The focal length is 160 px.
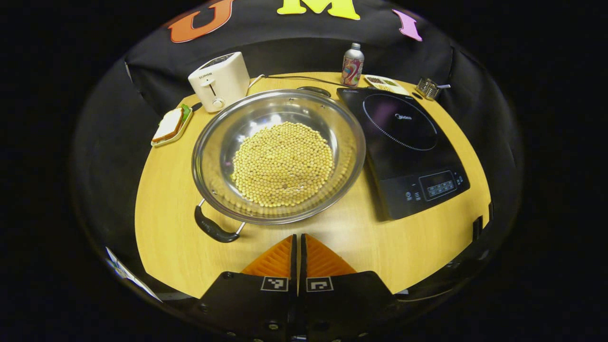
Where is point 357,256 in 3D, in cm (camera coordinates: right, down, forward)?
(7.5, 12.9, 17.2)

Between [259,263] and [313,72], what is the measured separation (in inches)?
25.40

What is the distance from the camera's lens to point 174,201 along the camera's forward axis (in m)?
0.211

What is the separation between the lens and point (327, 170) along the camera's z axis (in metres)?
0.244

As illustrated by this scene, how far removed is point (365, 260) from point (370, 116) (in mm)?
283

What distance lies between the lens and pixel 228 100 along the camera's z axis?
313 millimetres

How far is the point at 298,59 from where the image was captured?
0.453 meters

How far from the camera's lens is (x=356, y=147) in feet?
0.661

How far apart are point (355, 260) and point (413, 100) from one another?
470mm

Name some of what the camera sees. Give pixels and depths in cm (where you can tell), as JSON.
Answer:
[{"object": "induction cooktop", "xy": [403, 147], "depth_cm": 22.0}, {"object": "table", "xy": [166, 228]}, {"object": "pot", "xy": [280, 156], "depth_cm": 26.6}]

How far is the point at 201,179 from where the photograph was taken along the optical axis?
0.176 meters

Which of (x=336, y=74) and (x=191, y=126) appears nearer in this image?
(x=191, y=126)

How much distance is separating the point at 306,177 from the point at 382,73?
756 mm

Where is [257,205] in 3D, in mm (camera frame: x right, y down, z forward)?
(-67, 53, 210)

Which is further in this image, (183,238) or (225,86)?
(225,86)

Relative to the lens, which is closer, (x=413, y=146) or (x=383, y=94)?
(x=413, y=146)

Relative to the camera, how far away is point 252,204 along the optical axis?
21.2 cm

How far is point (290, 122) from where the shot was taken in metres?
0.294
